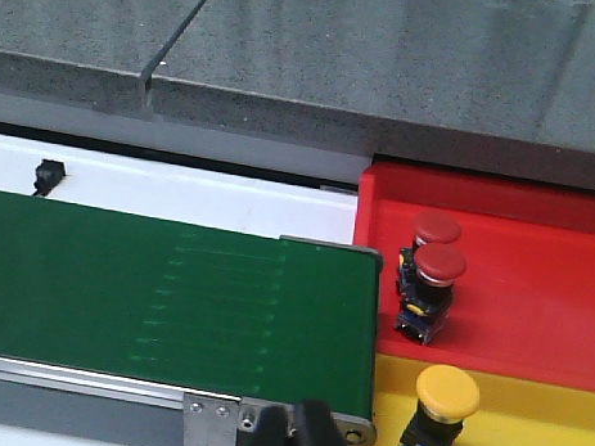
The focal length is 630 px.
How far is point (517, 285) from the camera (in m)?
0.566
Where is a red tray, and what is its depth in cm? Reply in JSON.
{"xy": [582, 288], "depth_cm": 57.2}
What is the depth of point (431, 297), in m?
0.475
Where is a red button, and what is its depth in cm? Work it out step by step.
Position in the image: (433, 225)
Endpoints: (414, 226), (457, 224)
Size in the image = √((457 − 414)² + (226 − 224)²) = 43 px
Actual size ≈ 3.5 cm
Depth = focal length × actual size ÷ size in the image = 630 × 3.5 ÷ 43 = 51.3 cm
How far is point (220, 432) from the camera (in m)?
0.385
